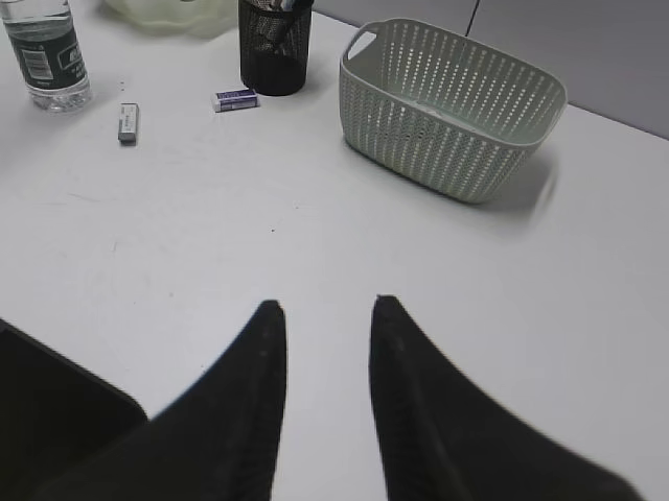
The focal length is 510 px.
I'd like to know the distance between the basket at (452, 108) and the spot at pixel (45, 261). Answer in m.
0.437 metres
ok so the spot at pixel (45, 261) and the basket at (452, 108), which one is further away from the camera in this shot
The basket at (452, 108)
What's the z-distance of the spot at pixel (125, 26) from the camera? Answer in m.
0.635 metres
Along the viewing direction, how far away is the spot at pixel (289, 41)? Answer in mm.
541 millimetres
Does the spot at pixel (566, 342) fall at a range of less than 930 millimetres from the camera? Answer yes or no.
Yes
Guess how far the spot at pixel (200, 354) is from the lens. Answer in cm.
37.4 centimetres
